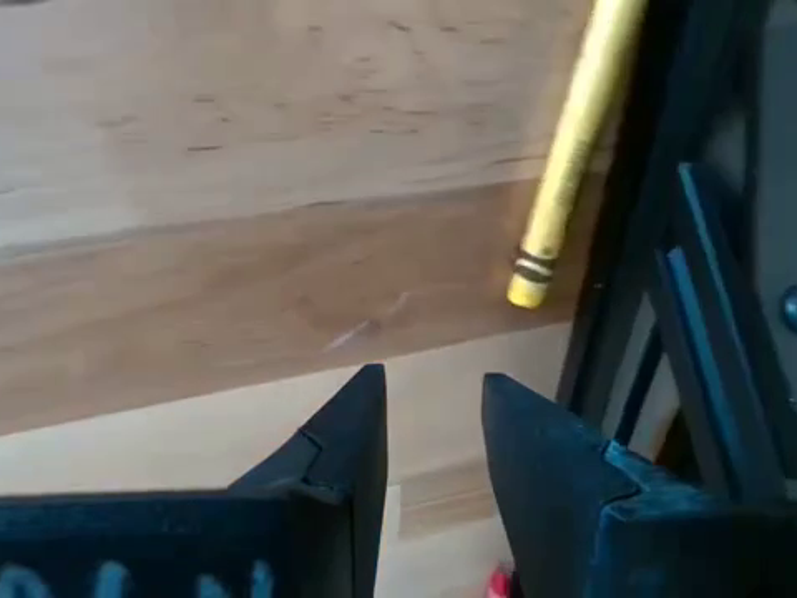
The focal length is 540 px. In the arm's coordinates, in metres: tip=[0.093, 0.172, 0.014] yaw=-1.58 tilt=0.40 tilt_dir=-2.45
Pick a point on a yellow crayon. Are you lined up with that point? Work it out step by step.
Yellow crayon: at (613, 24)
Spot straight below the gripper: (409, 309)
Error right in the picture ≈ 0.040 m
Error up in the picture ≈ 0.060 m
Picture right, in the arm's axes = (cos(yaw), sin(yaw)) = (cos(-1.58), sin(-1.58)) = (-0.009, -1.000)
Picture up, in the arm's axes = (-sin(yaw), cos(yaw)) = (1.000, -0.009)
Move = error right × picture right + error up × picture up = 0.040 × (-0.009, -1.000) + 0.060 × (1.000, -0.009) = (0.060, -0.041) m
New position = tip + move = (0.093, 0.172) + (0.060, -0.041) = (0.153, 0.131) m
Length of the move = √(0.060² + (-0.041)²) = 0.073 m
Lined up (within 0.02 m)? 0.073 ≥ 0.02, so no
